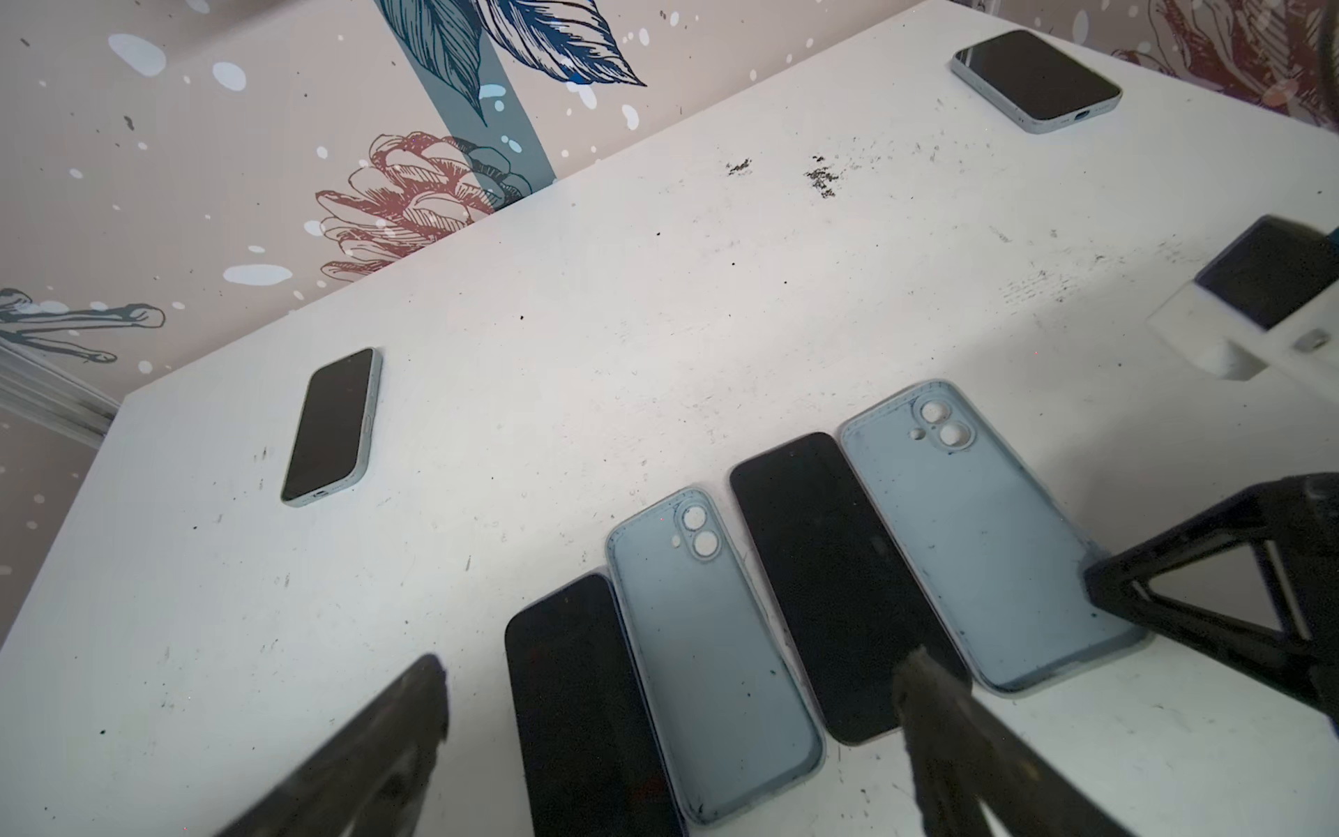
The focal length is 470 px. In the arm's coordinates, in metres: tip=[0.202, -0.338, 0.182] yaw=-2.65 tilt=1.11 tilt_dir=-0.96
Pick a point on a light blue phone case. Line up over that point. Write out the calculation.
Light blue phone case: pixel (741, 739)
Spot straight below the gripper: (745, 736)
Gap right in the picture ~ -0.002 m
Gap up in the picture ~ -0.002 m
Picture right, in the arm's axes = (cos(yaw), sin(yaw)) = (cos(-2.65), sin(-2.65)) = (-0.882, -0.472)
Picture up, in the arm's axes = (-sin(yaw), cos(yaw)) = (0.472, -0.882)
Move = gap right * picture right + gap up * picture up = -0.002 * (-0.882, -0.472) + (-0.002) * (0.472, -0.882) = (0.001, 0.003) m
Goal = tip + move = (0.202, -0.338) + (0.001, 0.003) = (0.203, -0.335) m
Length of the move = sqrt(0.001**2 + 0.003**2) = 0.003 m
Lined up before moving (within 0.02 m)? 0.003 < 0.02, so yes
